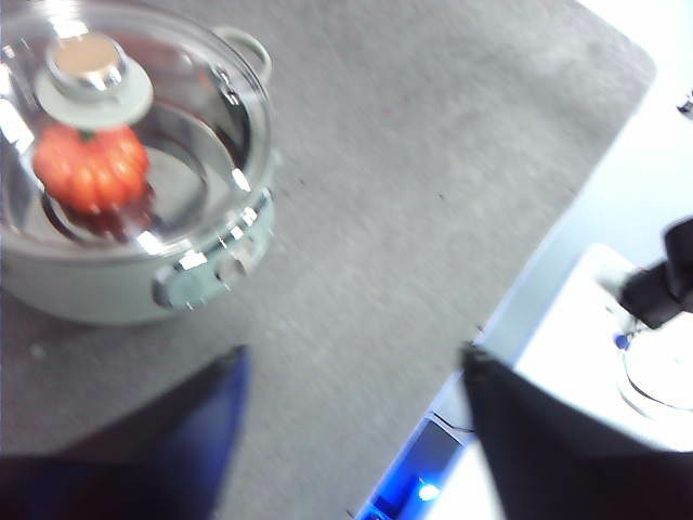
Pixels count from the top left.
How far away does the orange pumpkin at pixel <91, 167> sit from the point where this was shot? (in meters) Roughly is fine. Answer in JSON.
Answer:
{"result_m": 0.38}
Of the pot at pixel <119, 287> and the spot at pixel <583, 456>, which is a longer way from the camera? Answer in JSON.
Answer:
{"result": "pot at pixel <119, 287>"}
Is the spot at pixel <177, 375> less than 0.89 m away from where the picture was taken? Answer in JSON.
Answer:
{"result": true}
